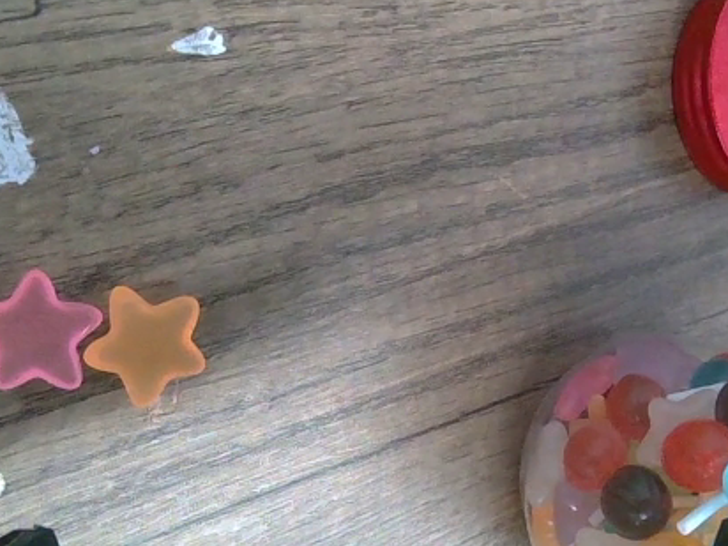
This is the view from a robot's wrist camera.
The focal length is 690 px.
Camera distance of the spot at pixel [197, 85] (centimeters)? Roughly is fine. That's 14 centimeters.
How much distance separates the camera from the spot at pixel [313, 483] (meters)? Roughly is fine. 0.15 meters, roughly.
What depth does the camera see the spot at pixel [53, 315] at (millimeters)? Depth: 123 millimeters.
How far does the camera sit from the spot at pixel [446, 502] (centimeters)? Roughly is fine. Close to 17 centimeters.
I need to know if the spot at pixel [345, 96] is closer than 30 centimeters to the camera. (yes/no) yes
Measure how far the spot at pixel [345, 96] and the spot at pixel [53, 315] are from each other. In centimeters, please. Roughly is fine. Around 7 centimeters.
